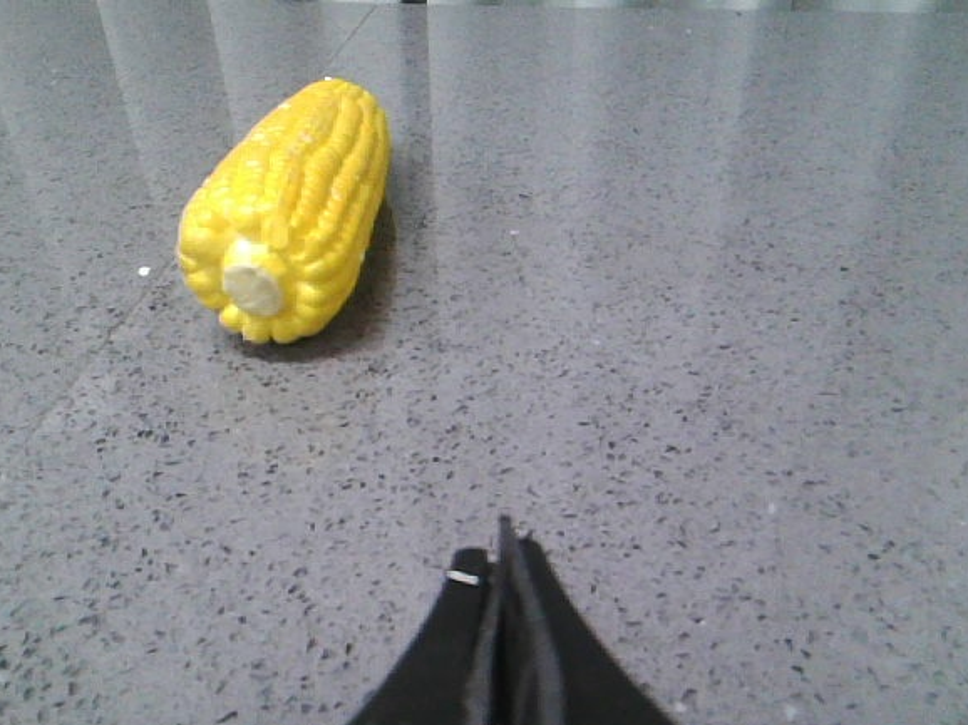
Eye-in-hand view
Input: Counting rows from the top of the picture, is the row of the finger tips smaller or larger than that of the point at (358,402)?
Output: larger
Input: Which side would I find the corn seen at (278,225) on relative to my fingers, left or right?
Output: left
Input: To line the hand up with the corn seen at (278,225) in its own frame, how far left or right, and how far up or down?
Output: left: 6.0 cm, up: 3.3 cm
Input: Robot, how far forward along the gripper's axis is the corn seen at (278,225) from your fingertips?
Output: 12.4 cm
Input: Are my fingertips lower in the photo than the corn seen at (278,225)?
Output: yes
